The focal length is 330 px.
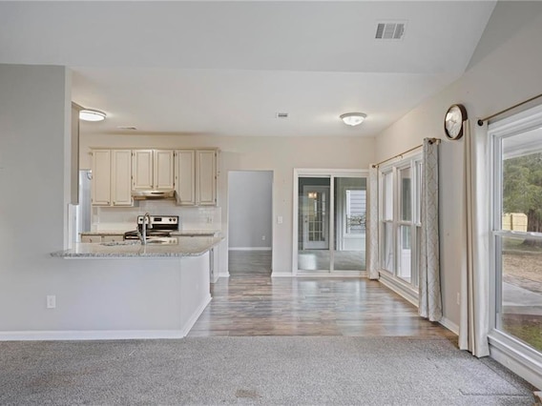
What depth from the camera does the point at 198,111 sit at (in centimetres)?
477

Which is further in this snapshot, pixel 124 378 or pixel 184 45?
pixel 184 45

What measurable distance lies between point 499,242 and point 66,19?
425 cm

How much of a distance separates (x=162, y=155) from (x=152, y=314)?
11.3ft

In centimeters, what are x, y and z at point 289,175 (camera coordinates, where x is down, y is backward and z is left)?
(-53, -648, -36)

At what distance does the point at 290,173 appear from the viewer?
648 cm

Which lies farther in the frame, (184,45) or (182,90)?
(182,90)

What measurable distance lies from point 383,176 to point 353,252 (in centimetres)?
160

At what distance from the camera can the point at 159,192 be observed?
19.9ft

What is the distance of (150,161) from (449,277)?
16.6 feet

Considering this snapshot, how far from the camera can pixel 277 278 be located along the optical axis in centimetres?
619

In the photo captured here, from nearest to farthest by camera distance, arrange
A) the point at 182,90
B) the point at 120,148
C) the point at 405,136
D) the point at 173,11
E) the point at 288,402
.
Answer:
the point at 288,402
the point at 173,11
the point at 182,90
the point at 405,136
the point at 120,148

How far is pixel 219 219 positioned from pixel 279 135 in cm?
196

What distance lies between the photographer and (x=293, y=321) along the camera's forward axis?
385 centimetres

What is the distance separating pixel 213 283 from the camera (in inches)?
228

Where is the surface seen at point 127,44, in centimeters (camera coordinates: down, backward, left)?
(-147, -315, 133)

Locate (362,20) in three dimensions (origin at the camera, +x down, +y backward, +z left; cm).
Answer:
(-158, -287, -79)

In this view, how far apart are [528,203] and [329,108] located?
8.77 ft

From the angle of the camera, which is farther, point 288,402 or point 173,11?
point 173,11

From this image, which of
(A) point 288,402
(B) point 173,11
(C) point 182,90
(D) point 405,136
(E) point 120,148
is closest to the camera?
(A) point 288,402

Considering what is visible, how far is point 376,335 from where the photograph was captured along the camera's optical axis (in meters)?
3.40

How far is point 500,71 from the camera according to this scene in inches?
110

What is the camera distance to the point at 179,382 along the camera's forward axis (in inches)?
100
